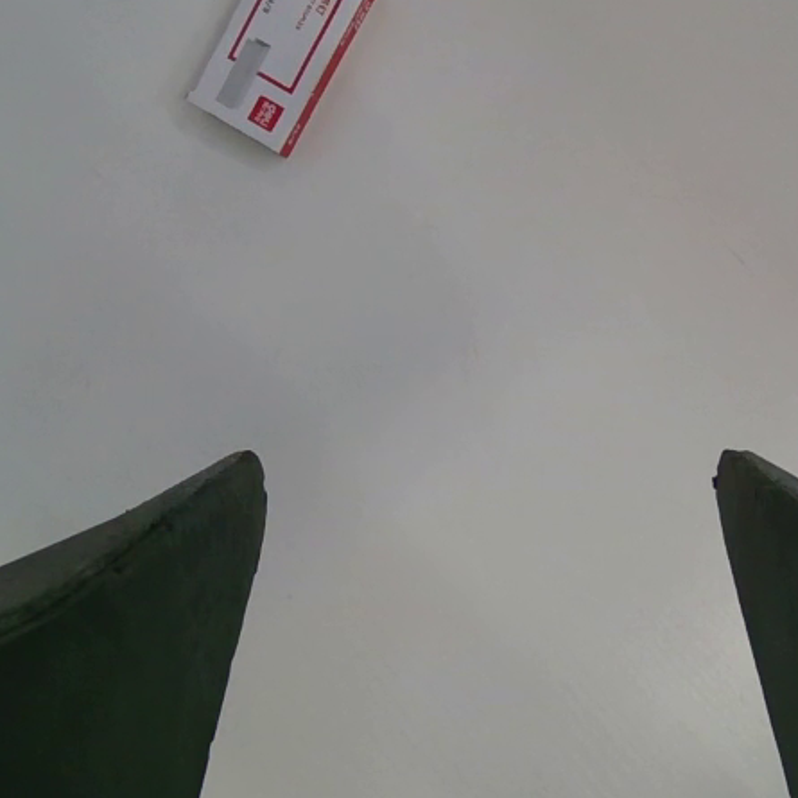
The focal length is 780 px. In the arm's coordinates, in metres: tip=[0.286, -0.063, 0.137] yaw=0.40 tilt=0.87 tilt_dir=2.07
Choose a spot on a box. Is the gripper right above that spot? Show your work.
Box: pixel (282, 49)
Where the gripper would land: (537, 424)
Gap right in the picture ≈ -0.088 m
Gap up in the picture ≈ 0.132 m
Picture right, in the arm's axes = (cos(yaw), sin(yaw)) = (cos(0.40), sin(0.40)) = (0.921, 0.389)
Picture up, in the arm's axes = (-sin(yaw), cos(yaw)) = (-0.389, 0.921)
Move = gap right * picture right + gap up * picture up = -0.088 * (0.921, 0.389) + 0.132 * (-0.389, 0.921) = (-0.132, 0.087) m
Goal = tip + move = (0.286, -0.063) + (-0.132, 0.087) = (0.154, 0.024) m
Length of the move = sqrt((-0.132)^2 + 0.087^2) = 0.158 m
Lined up (within 0.02 m)? 0.158 >= 0.02, so no
